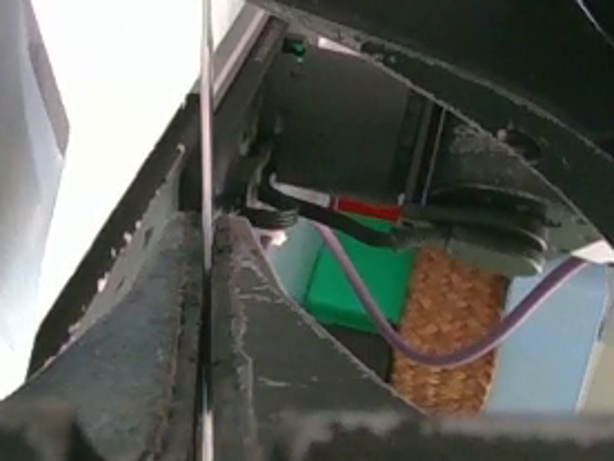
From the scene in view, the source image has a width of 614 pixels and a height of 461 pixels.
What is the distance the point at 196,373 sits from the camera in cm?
8.7

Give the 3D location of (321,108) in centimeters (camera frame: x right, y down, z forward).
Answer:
(0.5, -5.1, 39.4)

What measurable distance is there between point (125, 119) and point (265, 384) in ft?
0.62

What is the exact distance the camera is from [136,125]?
27.4 centimetres

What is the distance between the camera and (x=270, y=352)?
9.1 centimetres

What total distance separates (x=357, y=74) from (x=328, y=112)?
0.069 ft

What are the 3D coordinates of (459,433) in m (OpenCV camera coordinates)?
(0.005, 0.007, 0.034)

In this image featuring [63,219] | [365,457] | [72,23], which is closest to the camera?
[365,457]

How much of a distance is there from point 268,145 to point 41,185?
23.8cm

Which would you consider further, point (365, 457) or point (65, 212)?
point (65, 212)

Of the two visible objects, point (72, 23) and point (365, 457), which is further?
point (72, 23)

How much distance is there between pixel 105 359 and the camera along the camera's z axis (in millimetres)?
88

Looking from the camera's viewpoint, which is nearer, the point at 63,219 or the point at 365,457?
the point at 365,457

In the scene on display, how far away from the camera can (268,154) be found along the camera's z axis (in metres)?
0.40

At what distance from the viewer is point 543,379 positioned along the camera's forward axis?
791 mm

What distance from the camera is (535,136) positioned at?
0.638ft

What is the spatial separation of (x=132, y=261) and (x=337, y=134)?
130 mm

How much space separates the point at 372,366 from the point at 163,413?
735 mm

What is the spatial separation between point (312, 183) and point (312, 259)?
0.39 m

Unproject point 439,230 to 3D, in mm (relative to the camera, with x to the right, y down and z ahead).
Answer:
(51, -1, 384)

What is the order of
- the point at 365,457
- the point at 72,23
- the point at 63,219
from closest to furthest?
the point at 365,457 < the point at 72,23 < the point at 63,219

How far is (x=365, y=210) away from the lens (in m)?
0.44

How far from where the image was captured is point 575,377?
30.97 inches
